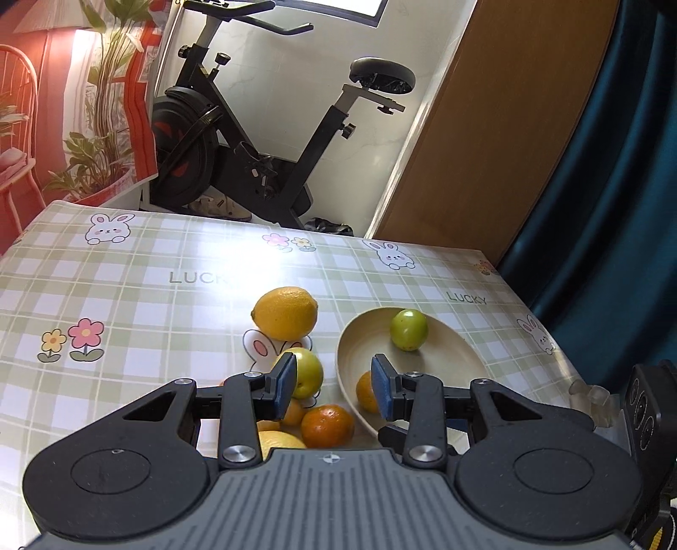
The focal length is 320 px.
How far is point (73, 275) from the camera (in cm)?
27.8
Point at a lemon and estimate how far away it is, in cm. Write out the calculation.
Pixel: (285, 314)
Endpoints: (264, 333), (309, 293)
Apparent span = sqrt((309 - 264)**2 + (333 - 293)**2) = 60 px
True span ~ 5.8 cm
Depth = focal length * true span / apparent span = 320 * 5.8 / 60 = 30.9 cm
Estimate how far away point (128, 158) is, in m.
0.847
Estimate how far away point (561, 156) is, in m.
0.518
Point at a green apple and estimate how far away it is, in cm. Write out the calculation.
Pixel: (309, 367)
Endpoints: (300, 347), (310, 396)
Apparent span = sqrt((310 - 300)**2 + (396 - 347)**2) = 50 px
True span ~ 4.3 cm
Depth = focal length * true span / apparent span = 320 * 4.3 / 50 = 27.5 cm
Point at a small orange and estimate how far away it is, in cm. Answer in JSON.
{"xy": [328, 426], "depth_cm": 22.5}
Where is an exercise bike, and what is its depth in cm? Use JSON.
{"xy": [271, 186], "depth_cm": 104.5}
